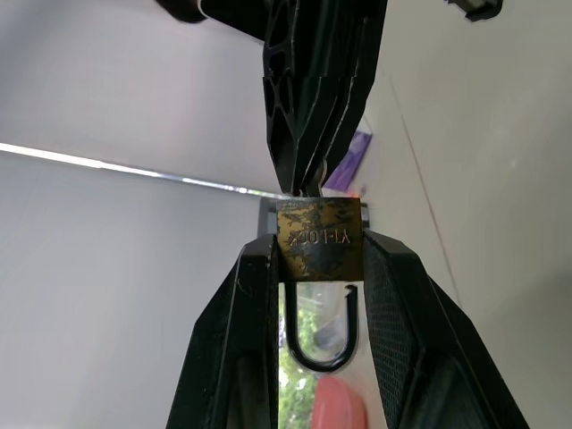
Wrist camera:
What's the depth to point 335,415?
0.402 metres.
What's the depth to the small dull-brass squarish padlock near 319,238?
0.097 metres.
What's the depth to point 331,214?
0.098 metres.
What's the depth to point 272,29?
0.113 metres.
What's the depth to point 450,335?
0.060 metres.
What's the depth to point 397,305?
0.067 metres.
